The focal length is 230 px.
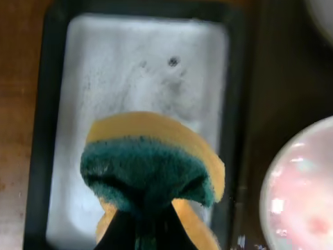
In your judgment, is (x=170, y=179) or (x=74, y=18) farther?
(x=74, y=18)

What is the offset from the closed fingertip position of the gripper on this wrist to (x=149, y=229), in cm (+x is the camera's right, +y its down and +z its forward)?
(0.3, -0.4, -3.1)

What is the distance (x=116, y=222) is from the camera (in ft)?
0.223

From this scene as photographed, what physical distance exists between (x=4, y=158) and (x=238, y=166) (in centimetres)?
25.8

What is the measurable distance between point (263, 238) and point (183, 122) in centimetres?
14.7

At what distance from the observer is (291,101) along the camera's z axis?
0.244 metres

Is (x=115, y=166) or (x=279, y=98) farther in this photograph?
(x=279, y=98)

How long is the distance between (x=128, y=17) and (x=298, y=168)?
0.780 feet

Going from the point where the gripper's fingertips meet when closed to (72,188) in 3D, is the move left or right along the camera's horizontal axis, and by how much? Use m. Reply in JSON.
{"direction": "left", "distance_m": 0.095}

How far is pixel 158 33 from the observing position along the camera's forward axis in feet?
0.800

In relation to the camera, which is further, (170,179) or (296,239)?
(296,239)

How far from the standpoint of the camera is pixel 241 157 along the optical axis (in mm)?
241

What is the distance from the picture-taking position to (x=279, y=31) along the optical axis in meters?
0.247

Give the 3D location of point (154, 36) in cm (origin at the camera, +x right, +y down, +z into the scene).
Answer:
(-1.4, -9.6, 24.4)

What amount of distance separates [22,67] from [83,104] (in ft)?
0.276

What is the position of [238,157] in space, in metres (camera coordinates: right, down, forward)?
(0.075, 0.034, 0.240)

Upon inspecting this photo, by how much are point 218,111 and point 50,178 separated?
0.195 meters

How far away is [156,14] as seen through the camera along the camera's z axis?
22.9 cm

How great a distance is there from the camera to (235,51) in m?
0.240

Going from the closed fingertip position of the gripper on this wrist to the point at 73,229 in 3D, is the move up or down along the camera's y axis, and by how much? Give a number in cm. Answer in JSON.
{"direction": "down", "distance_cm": 8.0}

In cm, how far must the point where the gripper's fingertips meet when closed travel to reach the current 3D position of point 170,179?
2.8

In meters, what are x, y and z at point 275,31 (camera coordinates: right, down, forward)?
(0.114, -0.099, 0.247)

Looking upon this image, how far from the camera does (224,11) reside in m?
0.222

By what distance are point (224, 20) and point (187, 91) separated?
8.0 cm

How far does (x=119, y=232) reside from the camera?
0.062 meters
